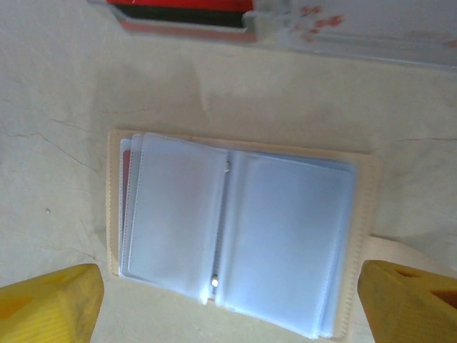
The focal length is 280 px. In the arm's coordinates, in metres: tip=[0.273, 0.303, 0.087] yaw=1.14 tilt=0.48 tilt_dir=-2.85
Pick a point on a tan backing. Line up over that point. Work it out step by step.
Tan backing: at (368, 166)
Where the gripper would land: (267, 225)
Offset right in the picture ≈ 0.050 m
Offset up in the picture ≈ 0.033 m
Picture right, in the arm's axes = (cos(yaw), sin(yaw)) = (cos(1.14), sin(1.14)) = (0.418, 0.909)
Picture up, in the arm's axes = (-sin(yaw), cos(yaw)) = (-0.909, 0.418)
Move = offset right × picture right + offset up × picture up = 0.050 × (0.418, 0.909) + 0.033 × (-0.909, 0.418) = (-0.009, 0.059) m
Goal = tip + move = (0.273, 0.303) + (-0.009, 0.059) = (0.264, 0.362) m
Distance to move = √((-0.009)² + 0.059²) = 0.060 m
Lined up before the move (within 0.02 m)? 0.060 ≥ 0.02, so no
